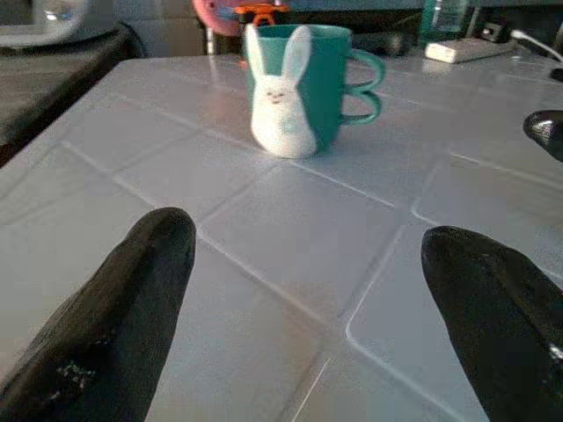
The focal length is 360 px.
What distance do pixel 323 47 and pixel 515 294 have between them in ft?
0.683

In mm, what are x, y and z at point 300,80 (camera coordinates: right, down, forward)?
(12, -88, 240)

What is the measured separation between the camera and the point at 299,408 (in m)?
0.127

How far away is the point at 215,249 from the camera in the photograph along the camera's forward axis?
200 millimetres

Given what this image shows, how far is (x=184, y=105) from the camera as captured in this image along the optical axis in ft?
1.339

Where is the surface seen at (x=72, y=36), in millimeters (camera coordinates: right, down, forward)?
(-391, -320, 647)

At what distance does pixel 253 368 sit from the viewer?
14.0 cm

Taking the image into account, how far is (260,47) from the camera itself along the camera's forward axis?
0.793 ft

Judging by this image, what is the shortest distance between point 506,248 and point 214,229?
0.539ft

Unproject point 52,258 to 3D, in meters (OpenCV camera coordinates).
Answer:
(-0.128, 0.028, 0.194)

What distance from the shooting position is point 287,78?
0.786ft

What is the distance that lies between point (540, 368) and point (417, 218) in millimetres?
170

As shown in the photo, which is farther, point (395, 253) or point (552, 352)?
point (395, 253)

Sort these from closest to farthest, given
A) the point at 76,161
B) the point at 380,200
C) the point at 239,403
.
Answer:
the point at 239,403
the point at 380,200
the point at 76,161

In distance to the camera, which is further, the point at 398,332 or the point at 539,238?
the point at 539,238

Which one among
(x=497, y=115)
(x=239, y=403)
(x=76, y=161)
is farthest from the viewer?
(x=497, y=115)

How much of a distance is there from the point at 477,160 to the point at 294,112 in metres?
0.158

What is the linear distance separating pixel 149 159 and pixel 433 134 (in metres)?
0.260

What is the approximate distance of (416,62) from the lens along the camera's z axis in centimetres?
55.7

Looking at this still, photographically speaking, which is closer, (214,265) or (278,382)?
(278,382)

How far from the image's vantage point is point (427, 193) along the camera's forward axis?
245 millimetres

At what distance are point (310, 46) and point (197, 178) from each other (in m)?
0.123

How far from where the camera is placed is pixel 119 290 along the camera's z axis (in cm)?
6.3
